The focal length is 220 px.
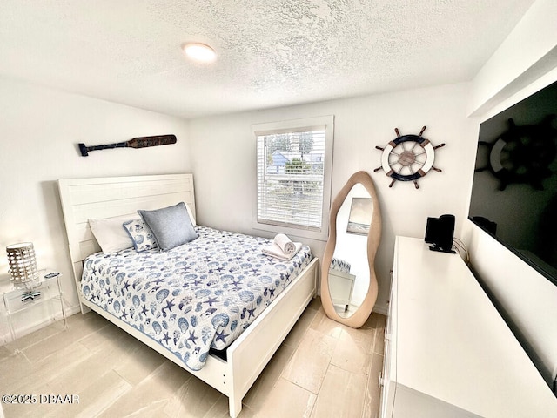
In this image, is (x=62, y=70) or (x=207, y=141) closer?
(x=62, y=70)

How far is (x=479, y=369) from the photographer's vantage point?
708mm

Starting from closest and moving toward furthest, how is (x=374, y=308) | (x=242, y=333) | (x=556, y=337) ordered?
(x=556, y=337) → (x=242, y=333) → (x=374, y=308)

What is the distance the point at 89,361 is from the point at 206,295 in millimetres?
1186

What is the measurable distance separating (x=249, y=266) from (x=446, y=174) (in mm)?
1969

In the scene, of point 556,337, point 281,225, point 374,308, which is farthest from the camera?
point 281,225

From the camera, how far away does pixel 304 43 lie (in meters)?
1.29

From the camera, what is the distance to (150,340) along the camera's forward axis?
1712mm

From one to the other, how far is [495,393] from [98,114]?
3.51 metres

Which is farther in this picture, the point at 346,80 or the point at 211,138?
the point at 211,138

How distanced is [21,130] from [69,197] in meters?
0.66

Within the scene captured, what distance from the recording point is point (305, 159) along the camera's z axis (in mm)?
2564

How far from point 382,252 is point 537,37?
5.92 ft

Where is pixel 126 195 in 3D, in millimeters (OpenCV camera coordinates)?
(-1843, -164, 2648)

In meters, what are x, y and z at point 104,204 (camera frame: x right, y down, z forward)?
(-1.95, -0.05, 2.45)

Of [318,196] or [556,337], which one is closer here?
[556,337]

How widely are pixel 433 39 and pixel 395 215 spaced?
1.42 meters

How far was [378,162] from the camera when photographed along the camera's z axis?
7.23 feet

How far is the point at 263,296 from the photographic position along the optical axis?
5.41ft

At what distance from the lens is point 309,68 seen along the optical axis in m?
1.61

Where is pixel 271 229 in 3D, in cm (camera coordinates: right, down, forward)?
(-10, 27, 292)

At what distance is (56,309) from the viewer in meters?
2.22

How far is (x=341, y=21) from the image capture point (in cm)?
111
